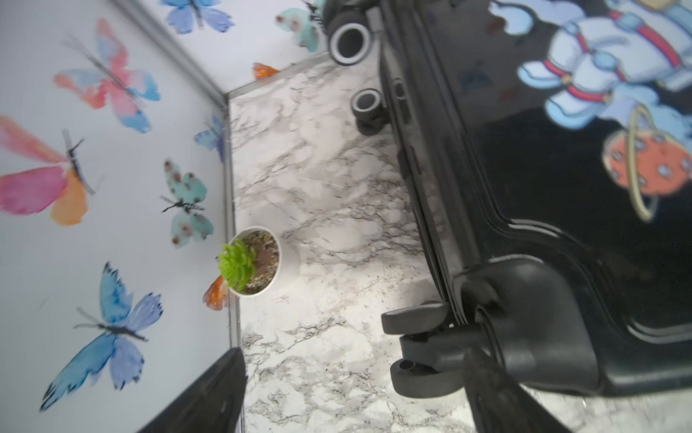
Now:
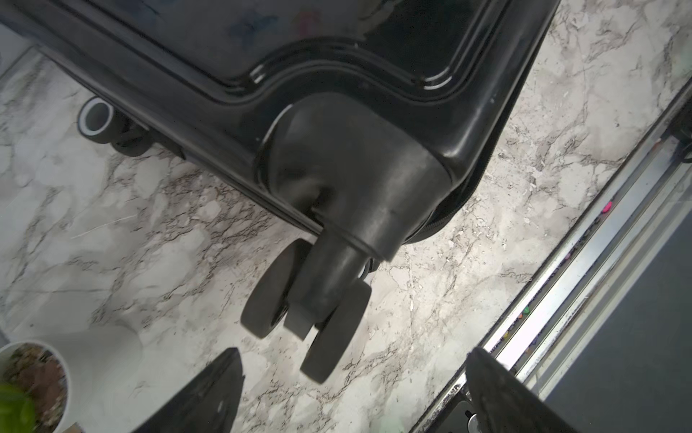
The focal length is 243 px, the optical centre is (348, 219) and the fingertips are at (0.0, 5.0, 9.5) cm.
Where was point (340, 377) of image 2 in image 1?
[420, 413]
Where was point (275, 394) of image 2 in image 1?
[363, 381]
